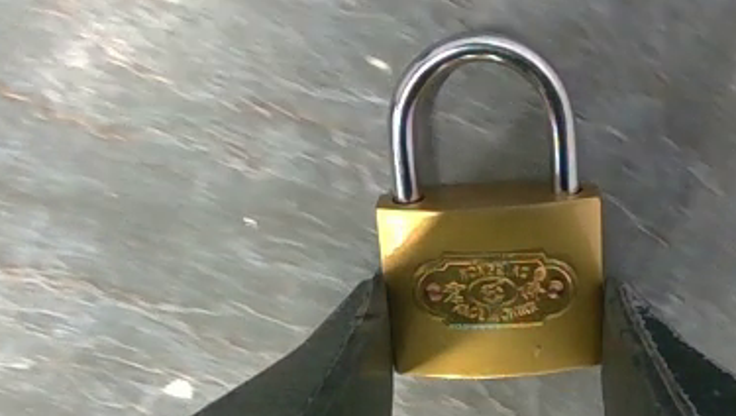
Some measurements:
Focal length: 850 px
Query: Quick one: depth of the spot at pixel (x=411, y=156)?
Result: Approximately 14.2 cm.
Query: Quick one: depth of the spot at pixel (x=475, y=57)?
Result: Approximately 13.6 cm.
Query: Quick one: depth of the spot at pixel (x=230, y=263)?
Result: Approximately 15.7 cm.
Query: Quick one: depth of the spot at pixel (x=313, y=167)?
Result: Approximately 14.8 cm.
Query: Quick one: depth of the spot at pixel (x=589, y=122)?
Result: Approximately 13.8 cm.
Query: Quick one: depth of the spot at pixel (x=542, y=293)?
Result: Approximately 13.8 cm.
